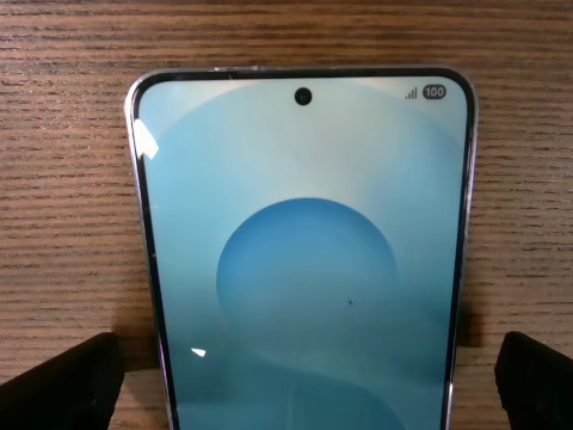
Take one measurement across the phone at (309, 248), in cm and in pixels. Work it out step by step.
Actual span ≈ 7.1 cm
Opposite edges: (146, 248), (463, 248)
Span in pixels = 463 − 146 = 317 px
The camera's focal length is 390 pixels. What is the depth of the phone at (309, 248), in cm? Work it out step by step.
Depth = focal length × actual span ÷ span in pixels = 390 × 7.1 ÷ 317 = 8.7 cm
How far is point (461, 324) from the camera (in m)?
0.102
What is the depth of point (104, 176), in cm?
8.8
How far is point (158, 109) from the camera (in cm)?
7.7
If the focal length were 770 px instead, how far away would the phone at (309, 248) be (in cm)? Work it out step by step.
Depth = focal length × actual span ÷ span in pixels = 770 × 7.1 ÷ 317 = 17.2 cm
